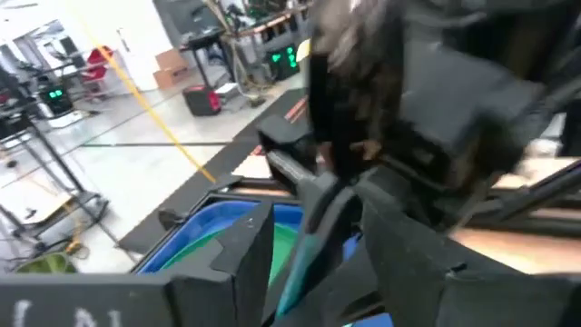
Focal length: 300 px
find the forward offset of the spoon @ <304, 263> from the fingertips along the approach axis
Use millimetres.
10mm.
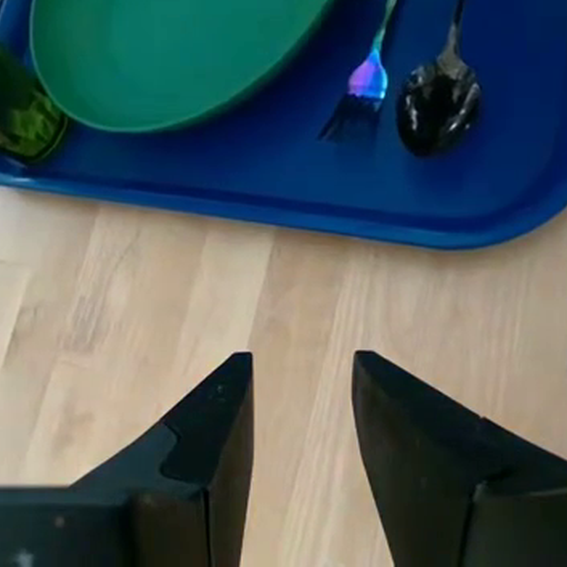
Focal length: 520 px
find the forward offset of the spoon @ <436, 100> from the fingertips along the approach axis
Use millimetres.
186mm.
